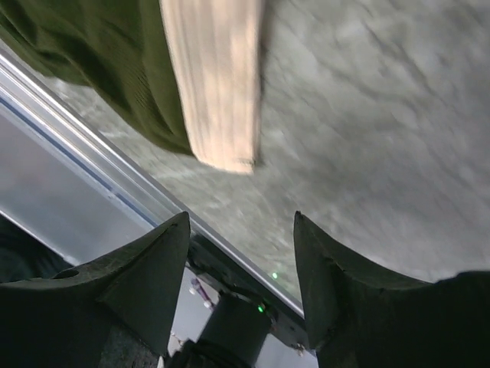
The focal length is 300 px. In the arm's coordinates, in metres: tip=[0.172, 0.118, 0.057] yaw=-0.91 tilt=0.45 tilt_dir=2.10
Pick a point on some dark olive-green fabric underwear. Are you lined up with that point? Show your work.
Dark olive-green fabric underwear: at (106, 45)
Going straight down, the gripper lands at: (277, 160)
Offset right in the picture ≈ -0.105 m
Offset up in the picture ≈ 0.052 m
Picture right, in the arm's axes = (cos(yaw), sin(yaw)) = (cos(-0.91), sin(-0.91)) = (0.614, -0.790)
Picture up, in the arm's axes = (-sin(yaw), cos(yaw)) = (0.790, 0.614)
Move = offset right × picture right + offset up × picture up = -0.105 × (0.614, -0.790) + 0.052 × (0.790, 0.614) = (-0.023, 0.115) m
Goal = tip + move = (0.172, 0.118) + (-0.023, 0.115) = (0.149, 0.233) m
Length of the move = √((-0.023)² + 0.115²) = 0.117 m
Lined up (within 0.02 m)? 0.117 ≥ 0.02, so no
